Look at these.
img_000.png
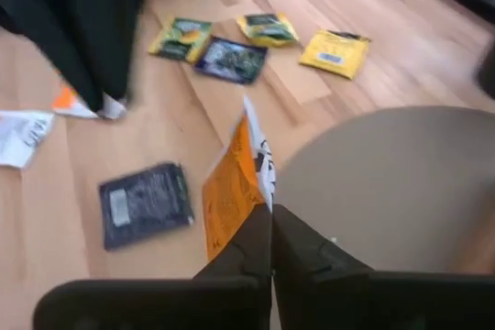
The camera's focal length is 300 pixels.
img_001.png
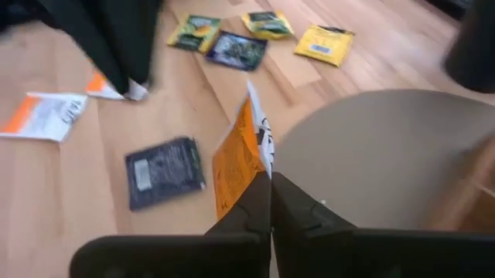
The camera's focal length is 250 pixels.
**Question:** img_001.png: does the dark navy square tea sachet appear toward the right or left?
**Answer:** Left.

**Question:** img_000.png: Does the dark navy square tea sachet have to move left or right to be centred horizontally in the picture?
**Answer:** Right.

